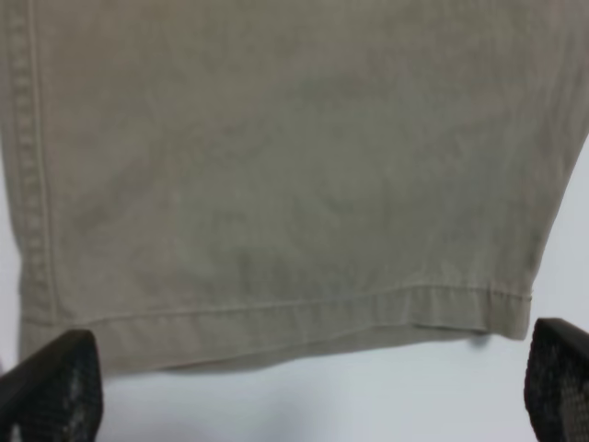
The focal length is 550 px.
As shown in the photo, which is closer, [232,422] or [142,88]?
[142,88]

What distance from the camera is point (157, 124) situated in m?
0.200

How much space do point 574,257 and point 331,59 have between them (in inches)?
6.59

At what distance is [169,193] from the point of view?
20.6 centimetres

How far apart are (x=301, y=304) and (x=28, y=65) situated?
0.442 ft

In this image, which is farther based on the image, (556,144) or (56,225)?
(556,144)

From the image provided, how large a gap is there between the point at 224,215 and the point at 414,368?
0.128 metres

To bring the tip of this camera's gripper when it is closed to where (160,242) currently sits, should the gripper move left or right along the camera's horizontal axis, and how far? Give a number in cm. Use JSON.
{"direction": "left", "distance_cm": 5.4}

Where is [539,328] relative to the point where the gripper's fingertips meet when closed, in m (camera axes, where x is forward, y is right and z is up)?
(-0.005, 0.046, 0.009)

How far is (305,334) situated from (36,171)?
0.124m

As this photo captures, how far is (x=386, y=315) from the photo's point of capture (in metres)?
0.257

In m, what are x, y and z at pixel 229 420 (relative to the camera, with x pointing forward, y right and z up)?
(0.248, -0.028, -0.087)

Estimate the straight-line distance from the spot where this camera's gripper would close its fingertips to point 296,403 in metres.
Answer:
0.147

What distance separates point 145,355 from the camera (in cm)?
21.3

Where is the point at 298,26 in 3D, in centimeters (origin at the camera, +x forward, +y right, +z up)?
(20.9, 0.2, 7.4)

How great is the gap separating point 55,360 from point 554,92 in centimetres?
23.1

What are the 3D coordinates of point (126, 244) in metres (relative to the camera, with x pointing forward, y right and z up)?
(0.203, -0.060, -0.007)

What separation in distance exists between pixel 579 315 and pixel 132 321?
0.755 feet

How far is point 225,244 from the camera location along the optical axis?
21.5 centimetres

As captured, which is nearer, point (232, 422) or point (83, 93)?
point (83, 93)

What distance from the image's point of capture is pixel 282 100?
21.4 centimetres

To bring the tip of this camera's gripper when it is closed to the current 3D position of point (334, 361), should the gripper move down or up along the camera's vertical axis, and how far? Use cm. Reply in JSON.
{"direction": "down", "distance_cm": 3.3}

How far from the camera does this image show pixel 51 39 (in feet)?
0.599

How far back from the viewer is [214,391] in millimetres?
242

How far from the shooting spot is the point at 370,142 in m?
0.230
